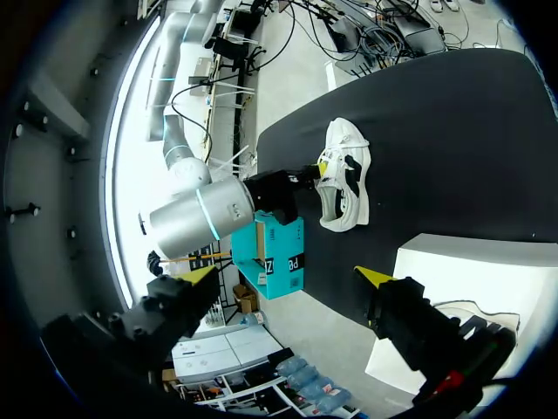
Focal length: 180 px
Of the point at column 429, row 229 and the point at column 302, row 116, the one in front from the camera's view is the point at column 429, row 229.
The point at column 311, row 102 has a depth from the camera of 570 millimetres.
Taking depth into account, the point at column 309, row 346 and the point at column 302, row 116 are 2512 millimetres apart.
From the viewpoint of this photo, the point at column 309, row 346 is 1842 millimetres away.
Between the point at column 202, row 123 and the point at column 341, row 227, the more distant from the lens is the point at column 202, row 123.
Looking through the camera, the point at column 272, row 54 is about 2254 millimetres away.
